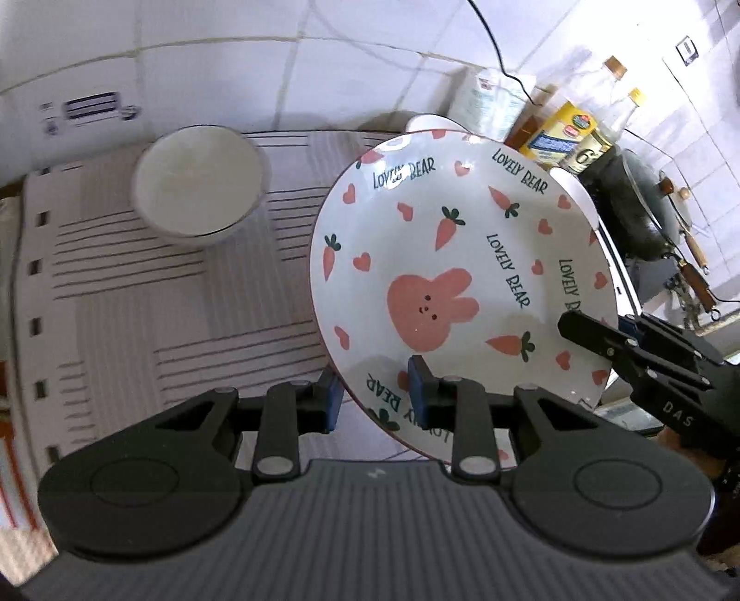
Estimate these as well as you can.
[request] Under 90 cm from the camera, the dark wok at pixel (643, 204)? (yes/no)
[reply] yes
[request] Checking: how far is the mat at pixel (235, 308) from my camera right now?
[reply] 29.1 cm
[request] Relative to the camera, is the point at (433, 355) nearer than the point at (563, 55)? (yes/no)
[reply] yes
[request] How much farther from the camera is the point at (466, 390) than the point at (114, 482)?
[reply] 5.2 cm
